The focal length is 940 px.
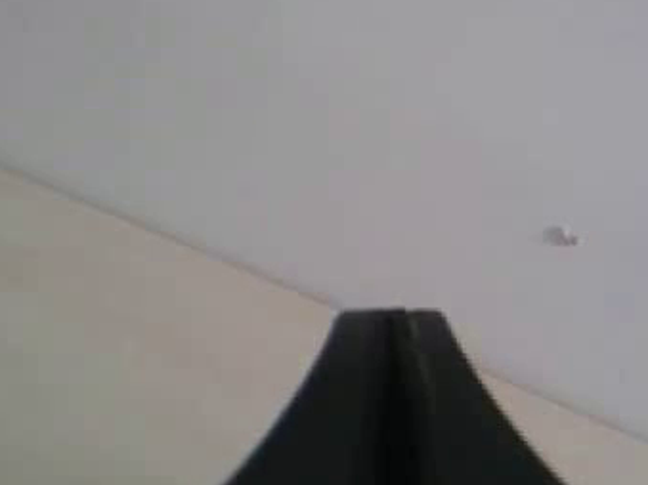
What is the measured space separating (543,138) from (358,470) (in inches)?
21.12

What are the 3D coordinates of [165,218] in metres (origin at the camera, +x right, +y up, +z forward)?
(-0.112, 0.018, 0.681)

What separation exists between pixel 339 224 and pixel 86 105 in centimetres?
19.1

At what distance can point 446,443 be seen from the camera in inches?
3.40

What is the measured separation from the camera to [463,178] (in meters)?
0.619

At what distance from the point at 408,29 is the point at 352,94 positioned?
5.8 centimetres

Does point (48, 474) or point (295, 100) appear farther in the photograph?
point (295, 100)

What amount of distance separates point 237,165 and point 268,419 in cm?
18.1

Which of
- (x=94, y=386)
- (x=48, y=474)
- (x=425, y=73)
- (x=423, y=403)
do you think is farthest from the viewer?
(x=425, y=73)

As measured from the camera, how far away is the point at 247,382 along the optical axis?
1.902 feet

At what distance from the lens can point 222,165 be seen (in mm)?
652

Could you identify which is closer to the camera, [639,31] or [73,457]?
[73,457]

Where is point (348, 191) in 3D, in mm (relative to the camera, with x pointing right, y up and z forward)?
(17, 34, 641)

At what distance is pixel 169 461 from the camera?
0.494m

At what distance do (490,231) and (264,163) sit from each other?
16.1cm

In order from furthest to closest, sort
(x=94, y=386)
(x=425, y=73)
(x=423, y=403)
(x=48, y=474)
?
(x=425, y=73) → (x=94, y=386) → (x=48, y=474) → (x=423, y=403)

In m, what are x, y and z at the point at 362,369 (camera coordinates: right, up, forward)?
(0.004, -0.013, 0.100)

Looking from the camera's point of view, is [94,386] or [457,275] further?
[457,275]

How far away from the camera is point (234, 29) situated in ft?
1.979

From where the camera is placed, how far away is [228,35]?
60.6 centimetres

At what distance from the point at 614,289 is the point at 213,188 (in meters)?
0.284

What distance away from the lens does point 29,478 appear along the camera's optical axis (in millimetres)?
449

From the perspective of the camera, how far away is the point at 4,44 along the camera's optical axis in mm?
643
